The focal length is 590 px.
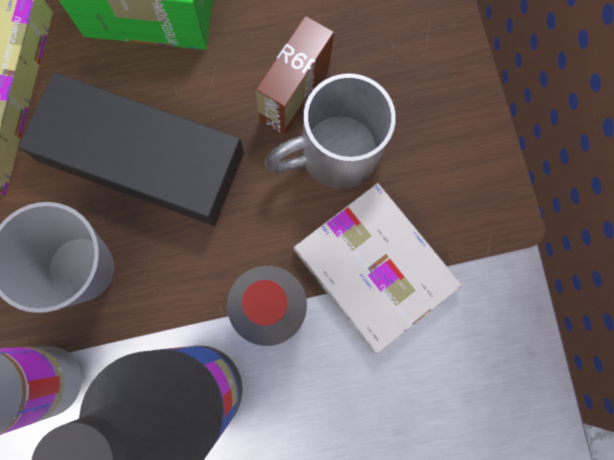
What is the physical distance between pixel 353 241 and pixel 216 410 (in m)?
0.22

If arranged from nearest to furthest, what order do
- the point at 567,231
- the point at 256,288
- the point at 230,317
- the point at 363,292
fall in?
1. the point at 256,288
2. the point at 230,317
3. the point at 363,292
4. the point at 567,231

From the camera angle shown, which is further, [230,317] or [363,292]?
[363,292]

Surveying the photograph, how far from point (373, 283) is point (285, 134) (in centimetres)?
15.9

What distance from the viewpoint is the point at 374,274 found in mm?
507

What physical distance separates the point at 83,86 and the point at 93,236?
0.14m

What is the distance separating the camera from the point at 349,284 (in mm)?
505

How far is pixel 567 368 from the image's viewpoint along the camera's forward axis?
520 millimetres

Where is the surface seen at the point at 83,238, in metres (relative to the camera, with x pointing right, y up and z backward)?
(-0.197, -0.007, -0.520)

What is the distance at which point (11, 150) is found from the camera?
20.83 inches

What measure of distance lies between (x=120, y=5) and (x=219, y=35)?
0.329ft

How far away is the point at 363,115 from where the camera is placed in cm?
53.0

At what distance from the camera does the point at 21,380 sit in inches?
15.51

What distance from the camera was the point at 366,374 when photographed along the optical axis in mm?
514

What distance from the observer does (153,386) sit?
295 millimetres

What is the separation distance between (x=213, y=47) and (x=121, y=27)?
0.09 m

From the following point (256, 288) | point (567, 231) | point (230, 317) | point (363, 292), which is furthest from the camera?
point (567, 231)

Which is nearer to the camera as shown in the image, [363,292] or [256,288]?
[256,288]

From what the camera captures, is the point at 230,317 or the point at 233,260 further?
the point at 233,260

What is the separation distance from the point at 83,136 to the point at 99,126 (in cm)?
1.6

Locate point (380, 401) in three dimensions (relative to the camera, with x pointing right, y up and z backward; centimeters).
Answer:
(6.3, -14.7, -51.1)

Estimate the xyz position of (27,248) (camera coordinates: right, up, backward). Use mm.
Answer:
(-229, -15, -481)

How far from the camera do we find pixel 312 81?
0.52 metres
